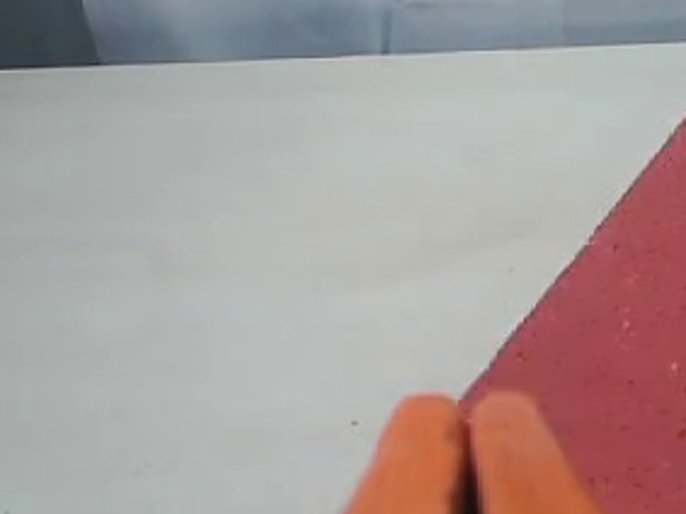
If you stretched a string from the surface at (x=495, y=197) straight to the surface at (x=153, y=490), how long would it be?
213 mm
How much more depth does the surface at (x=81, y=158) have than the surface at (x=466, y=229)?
100 mm
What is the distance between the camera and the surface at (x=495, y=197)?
537 mm
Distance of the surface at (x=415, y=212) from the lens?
535 mm
